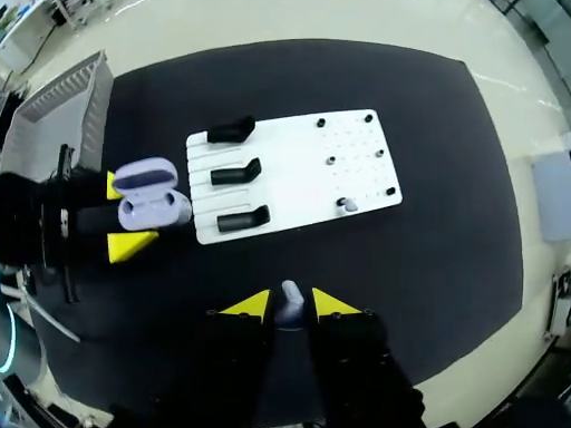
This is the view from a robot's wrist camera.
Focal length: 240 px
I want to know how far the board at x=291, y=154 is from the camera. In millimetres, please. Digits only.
321
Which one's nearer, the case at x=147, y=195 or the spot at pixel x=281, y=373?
case at x=147, y=195
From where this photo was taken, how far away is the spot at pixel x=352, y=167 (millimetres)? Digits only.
326
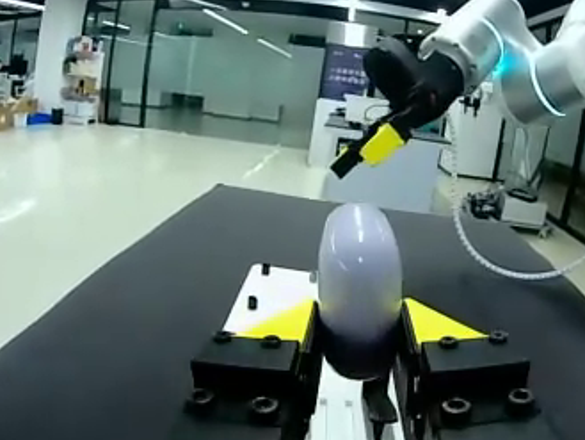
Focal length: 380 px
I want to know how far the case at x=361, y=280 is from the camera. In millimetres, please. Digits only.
100
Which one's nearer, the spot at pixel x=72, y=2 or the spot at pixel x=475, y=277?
spot at pixel x=475, y=277
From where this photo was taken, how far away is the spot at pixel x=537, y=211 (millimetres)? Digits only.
2732
